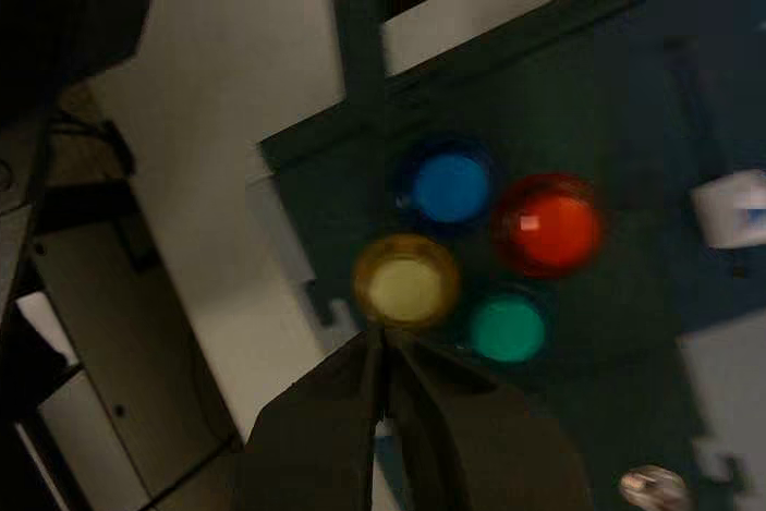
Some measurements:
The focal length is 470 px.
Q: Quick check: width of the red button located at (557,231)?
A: I'd put it at 3.0 cm.
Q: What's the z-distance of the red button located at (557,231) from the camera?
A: It's 13.4 cm away.
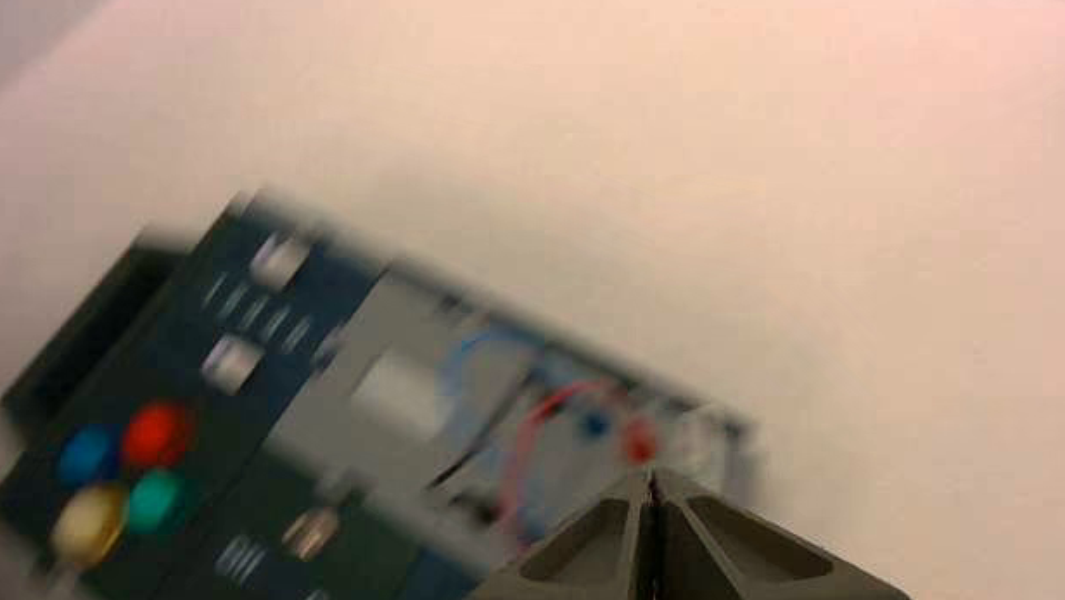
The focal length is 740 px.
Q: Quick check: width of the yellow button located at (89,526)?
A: I'd put it at 3.0 cm.
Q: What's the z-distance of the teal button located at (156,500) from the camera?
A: It's 33.0 cm away.
